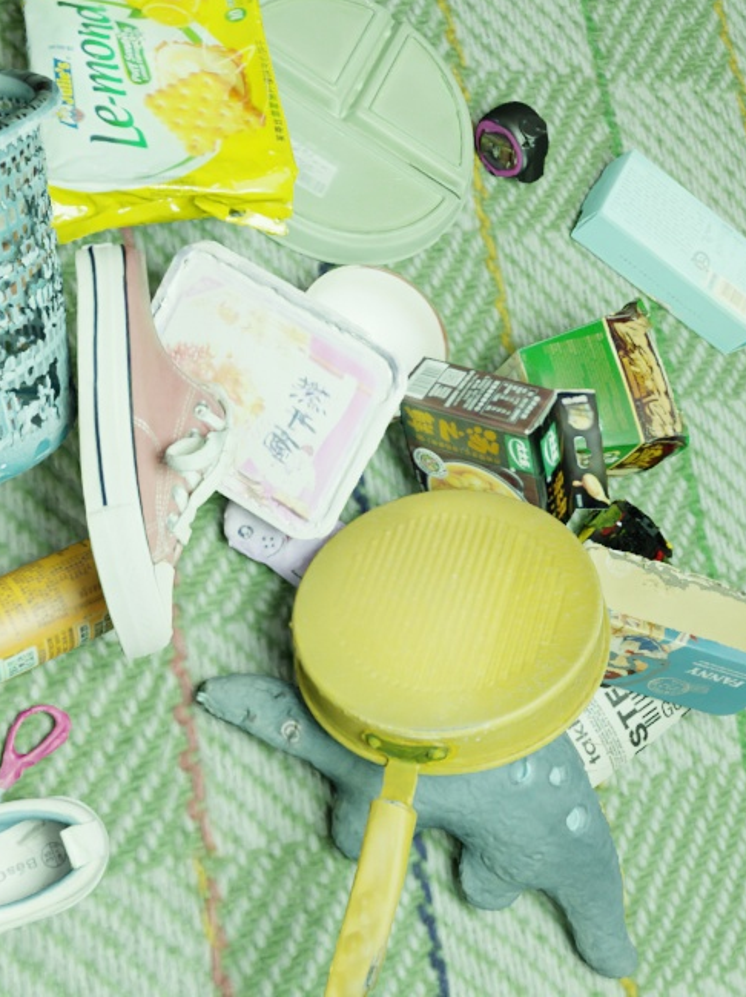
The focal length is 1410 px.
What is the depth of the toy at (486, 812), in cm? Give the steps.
Edges: (197, 689), (623, 885)
Real size ≈ 30.3 cm
Apparent size = sqrt((623 - 197)^2 + (885 - 689)^2) = 469 px
Depth = focal length * real size / apparent size = 1410 * 30.3 / 469 = 91.1 cm
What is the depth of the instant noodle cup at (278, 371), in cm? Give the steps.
Edges: (152, 309), (380, 442)
Real size ≈ 17.0 cm
Apparent size = sqrt((380 - 152)^2 + (442 - 309)^2) = 264 px
Depth = focal length * real size / apparent size = 1410 * 17.0 / 264 = 90.8 cm
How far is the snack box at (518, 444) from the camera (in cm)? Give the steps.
Edges: (401, 422), (605, 464)
Real size ≈ 13.9 cm
Apparent size = sqrt((605 - 401)^2 + (464 - 422)^2) = 208 px
Depth = focal length * real size / apparent size = 1410 * 13.9 / 208 = 94.2 cm
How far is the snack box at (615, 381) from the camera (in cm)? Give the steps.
Edges: (496, 372), (645, 307)
Real size ≈ 11.9 cm
Apparent size = sqrt((645 - 496)^2 + (372 - 307)^2) = 163 px
Depth = focal length * real size / apparent size = 1410 * 11.9 / 163 = 102.9 cm
